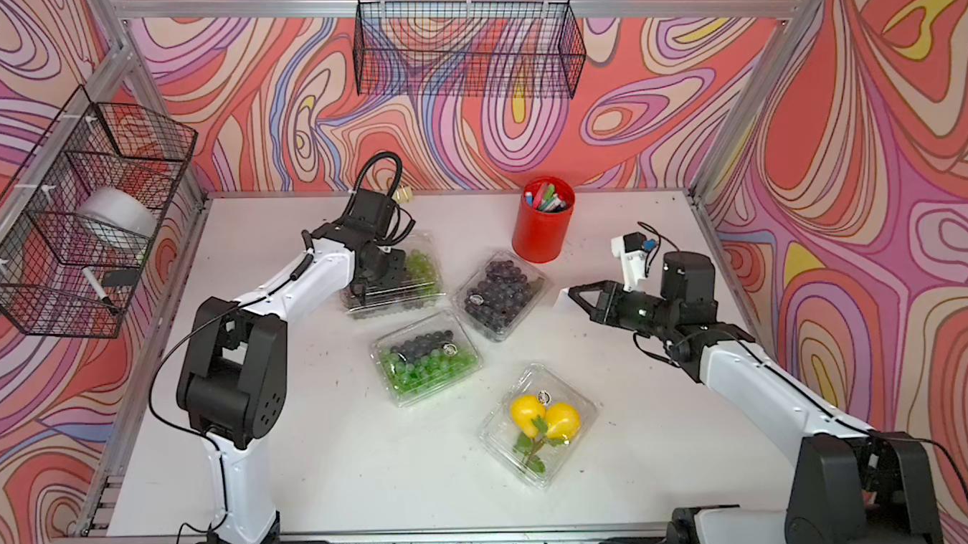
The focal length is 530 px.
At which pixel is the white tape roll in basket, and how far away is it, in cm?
(120, 209), 75.4 cm
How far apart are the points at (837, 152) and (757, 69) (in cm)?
25.5
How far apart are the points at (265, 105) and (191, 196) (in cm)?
31.4
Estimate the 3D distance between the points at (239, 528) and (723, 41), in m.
1.113
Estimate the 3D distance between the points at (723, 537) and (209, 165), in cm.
115.1
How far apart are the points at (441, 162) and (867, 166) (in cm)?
76.2
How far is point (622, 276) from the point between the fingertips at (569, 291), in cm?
10.4
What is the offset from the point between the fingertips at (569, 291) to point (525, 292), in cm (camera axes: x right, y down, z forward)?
-4.9, 1.3, 12.4
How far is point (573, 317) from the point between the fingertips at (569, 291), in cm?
17.5
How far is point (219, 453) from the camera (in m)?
0.550
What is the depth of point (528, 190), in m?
1.054
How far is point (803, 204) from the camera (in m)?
0.917
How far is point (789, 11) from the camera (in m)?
0.919
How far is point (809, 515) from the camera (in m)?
0.447
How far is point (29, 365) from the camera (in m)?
0.747
